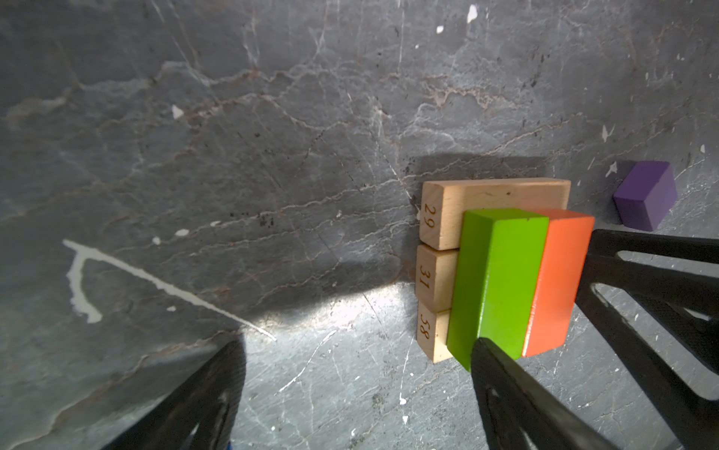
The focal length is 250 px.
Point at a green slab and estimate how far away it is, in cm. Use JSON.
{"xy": [503, 235], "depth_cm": 9.1}
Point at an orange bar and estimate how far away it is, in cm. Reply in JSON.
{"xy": [570, 225], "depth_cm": 10.4}
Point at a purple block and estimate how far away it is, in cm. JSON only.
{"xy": [645, 195], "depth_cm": 14.8}
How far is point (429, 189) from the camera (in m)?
0.10
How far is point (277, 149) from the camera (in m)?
0.09
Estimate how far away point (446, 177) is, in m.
0.11
